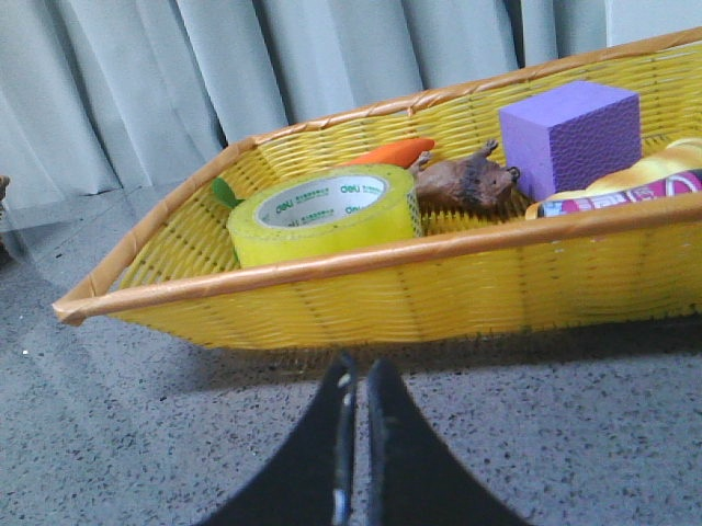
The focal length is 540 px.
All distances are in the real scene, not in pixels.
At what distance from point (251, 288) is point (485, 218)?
0.195 metres

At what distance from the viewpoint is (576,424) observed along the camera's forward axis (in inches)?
7.89

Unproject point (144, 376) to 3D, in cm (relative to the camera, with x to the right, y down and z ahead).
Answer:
(-11.6, 6.9, 29.8)

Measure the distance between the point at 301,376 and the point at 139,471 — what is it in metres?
0.080

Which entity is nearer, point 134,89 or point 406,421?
point 406,421

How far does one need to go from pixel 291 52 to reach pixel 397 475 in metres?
0.591

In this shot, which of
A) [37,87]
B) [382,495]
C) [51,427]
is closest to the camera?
[382,495]

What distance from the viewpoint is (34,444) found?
0.872 ft

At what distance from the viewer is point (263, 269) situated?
0.708 ft

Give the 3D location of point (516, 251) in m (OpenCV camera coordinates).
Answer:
(0.059, 0.000, 0.198)

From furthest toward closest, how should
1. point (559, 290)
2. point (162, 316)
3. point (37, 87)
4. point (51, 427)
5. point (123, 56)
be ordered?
point (37, 87)
point (123, 56)
point (51, 427)
point (162, 316)
point (559, 290)

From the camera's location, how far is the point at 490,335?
0.826ft

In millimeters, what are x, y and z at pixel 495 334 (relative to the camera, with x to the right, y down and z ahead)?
(65, 39, 252)

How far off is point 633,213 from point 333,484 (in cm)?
15.2

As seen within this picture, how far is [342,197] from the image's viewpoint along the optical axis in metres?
0.354

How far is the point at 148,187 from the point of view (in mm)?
668

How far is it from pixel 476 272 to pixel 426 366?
6.1 centimetres

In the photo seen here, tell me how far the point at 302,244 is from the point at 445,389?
0.322 feet

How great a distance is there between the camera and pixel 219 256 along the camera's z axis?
35.4 centimetres

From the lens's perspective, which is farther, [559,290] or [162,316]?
[162,316]

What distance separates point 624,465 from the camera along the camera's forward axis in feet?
0.595

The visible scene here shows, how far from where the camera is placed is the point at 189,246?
338 millimetres
